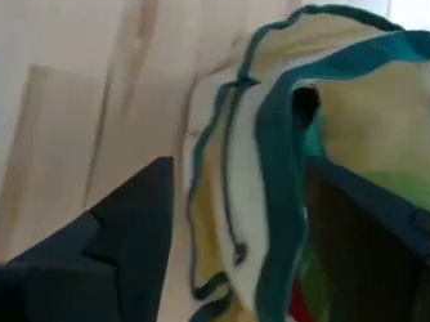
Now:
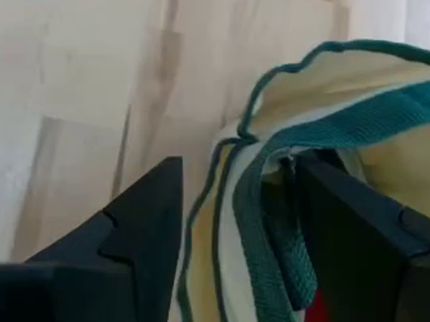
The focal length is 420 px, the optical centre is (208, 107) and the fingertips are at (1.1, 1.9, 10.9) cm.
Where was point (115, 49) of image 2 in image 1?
[99, 4]
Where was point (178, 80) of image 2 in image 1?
[155, 37]
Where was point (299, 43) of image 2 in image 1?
[260, 11]
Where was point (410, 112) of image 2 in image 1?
[382, 53]
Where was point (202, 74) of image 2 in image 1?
[177, 32]
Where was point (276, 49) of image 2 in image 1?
[240, 16]
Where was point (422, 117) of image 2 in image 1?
[391, 56]
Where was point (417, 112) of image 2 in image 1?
[387, 53]
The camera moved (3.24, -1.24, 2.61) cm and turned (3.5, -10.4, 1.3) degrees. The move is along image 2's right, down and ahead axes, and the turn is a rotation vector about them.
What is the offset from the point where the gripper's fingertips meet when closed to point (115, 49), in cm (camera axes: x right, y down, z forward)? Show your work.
Same point in image 1: (99, 4)
Lens distortion: small
Without the rotation = (99, 4) rotated by (-3.5, 10.4, -1.3) degrees = (176, 35)
Disparity in x = 176 - 115 = 61 px
Pixels from centre = 176 - 208 = -32 px
Depth = (focal length · move right - pixels from centre · move ahead) / disparity = (420 · 3.24 - (-32) · 2.61) / 61 = (1360.8 - (-83.52)) / 61 = 1444.32 / 61 = 23.7 cm
Right of the camera = (x - centre x) · depth / focal length = (115 - 208) · 23.7 / 420 = -5.2 cm
Down from the camera = (y - centre y) · depth / focal length = (49 - 107) · 23.7 / 420 = -3.3 cm
Offset = (right, down, depth) - fingertips = (-5.2, -3.3, 23.7) - (1.1, 1.9, 10.9) = (-6.3, -5.2, 12.8) cm
Between the fingers? no
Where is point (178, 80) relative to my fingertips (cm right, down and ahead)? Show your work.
Same point in image 1: (155, 37)
Lens distortion: small
Without the rotation = (155, 37) rotated by (-3.5, 10.4, -1.3) degrees = (230, 64)
Disparity in x = 230 - 178 = 52 px
Pixels from centre = 230 - 208 = 22 px
Depth = (focal length · move right - pixels from centre · move ahead) / disparity = (420 · 3.24 - 22 · 2.61) / 52 = (1360.8 - 57.42) / 52 = 1303.38 / 52 = 25.1 cm
Right of the camera = (x - centre x) · depth / focal length = (178 - 208) · 25.1 / 420 = -1.8 cm
Down from the camera = (y - centre y) · depth / focal length = (80 - 107) · 25.1 / 420 = -1.6 cm
Offset = (right, down, depth) - fingertips = (-1.8, -1.6, 25.1) - (1.1, 1.9, 10.9) = (-2.9, -3.5, 14.2) cm
Between the fingers? no
